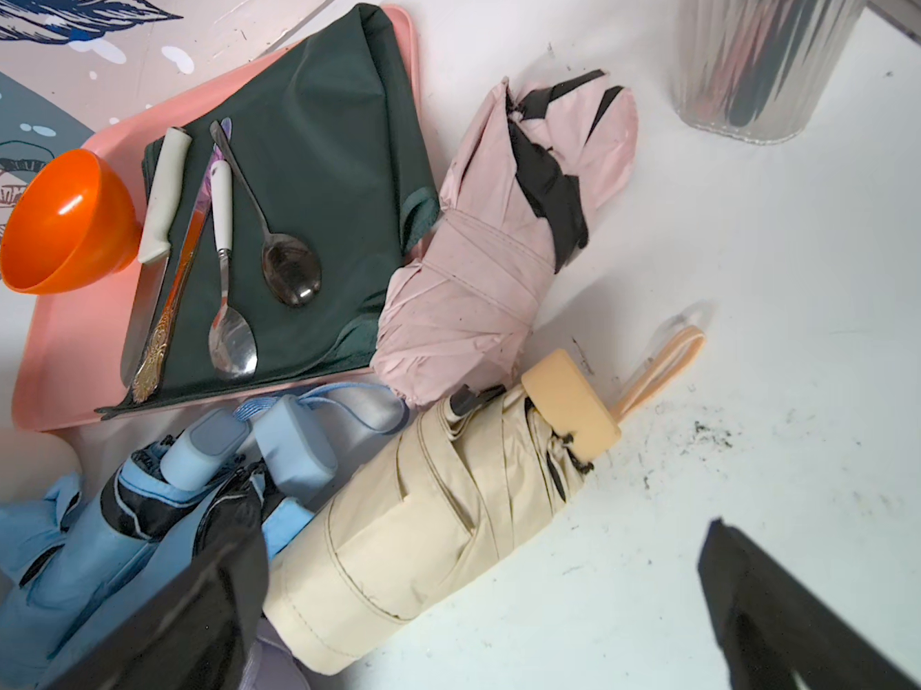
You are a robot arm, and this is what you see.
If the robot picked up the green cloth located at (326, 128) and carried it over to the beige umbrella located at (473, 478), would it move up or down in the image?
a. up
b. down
b
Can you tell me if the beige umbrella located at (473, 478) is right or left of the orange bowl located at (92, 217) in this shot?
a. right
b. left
a
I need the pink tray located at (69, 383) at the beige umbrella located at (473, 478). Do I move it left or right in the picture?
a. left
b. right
b
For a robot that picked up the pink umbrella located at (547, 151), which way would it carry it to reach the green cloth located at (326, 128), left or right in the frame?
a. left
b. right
a
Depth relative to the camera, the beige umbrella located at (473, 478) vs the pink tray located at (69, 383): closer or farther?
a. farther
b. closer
b
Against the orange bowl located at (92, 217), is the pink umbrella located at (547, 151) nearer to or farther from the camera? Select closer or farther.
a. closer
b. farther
a
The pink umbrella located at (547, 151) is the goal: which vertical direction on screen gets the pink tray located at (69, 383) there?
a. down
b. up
b
